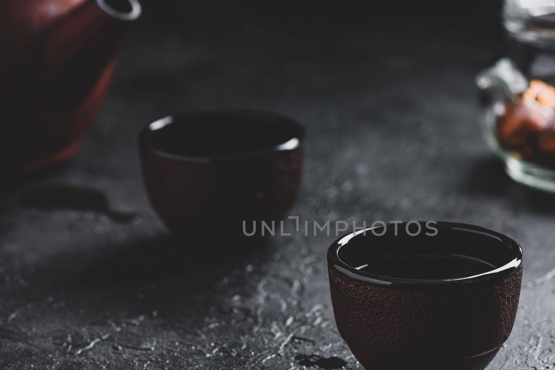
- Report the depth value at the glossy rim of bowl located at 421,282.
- 42.2cm
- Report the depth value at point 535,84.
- 65.3cm
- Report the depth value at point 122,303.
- 53.0cm
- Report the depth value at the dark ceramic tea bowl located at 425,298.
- 42.2cm
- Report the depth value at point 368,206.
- 63.8cm
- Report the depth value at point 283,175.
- 55.8cm
